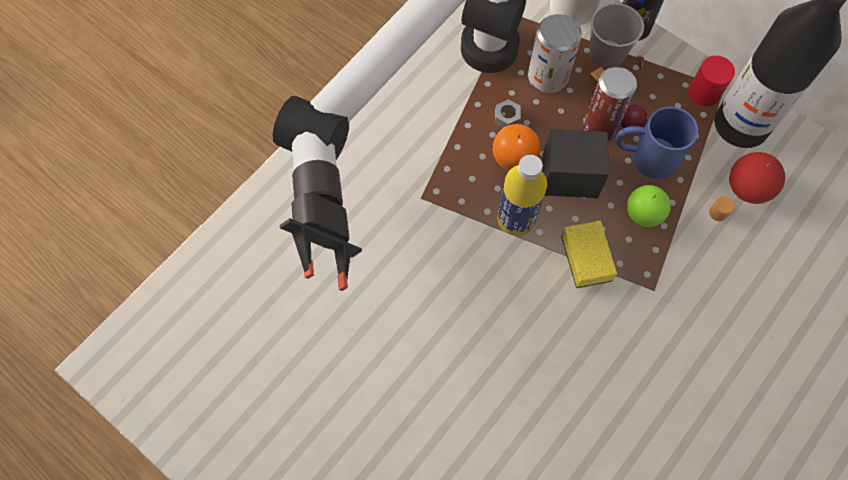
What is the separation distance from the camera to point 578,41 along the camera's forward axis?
117.6 centimetres

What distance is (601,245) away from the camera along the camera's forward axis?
3.768 feet

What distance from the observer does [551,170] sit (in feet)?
3.74

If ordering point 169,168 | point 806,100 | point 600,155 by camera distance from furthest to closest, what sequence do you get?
1. point 169,168
2. point 806,100
3. point 600,155

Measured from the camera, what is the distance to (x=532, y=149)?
3.866ft

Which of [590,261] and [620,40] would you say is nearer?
[590,261]

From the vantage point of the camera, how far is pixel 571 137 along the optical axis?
45.65 inches

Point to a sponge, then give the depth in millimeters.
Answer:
(588, 254), 1143 millimeters

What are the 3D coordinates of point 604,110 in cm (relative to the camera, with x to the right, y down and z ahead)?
(26.3, -18.9, 116.2)

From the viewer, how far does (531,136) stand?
1181mm

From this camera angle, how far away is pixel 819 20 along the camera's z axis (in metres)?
0.99

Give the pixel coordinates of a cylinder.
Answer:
[711,80]

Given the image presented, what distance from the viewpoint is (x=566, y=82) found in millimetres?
1270

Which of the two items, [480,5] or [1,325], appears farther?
[1,325]

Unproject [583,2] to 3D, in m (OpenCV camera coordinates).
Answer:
(0.256, -0.381, 1.278)

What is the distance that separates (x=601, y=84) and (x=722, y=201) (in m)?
0.25

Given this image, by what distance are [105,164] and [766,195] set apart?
5.421 feet

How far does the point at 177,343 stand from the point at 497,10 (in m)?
0.67

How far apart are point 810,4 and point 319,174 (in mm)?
653
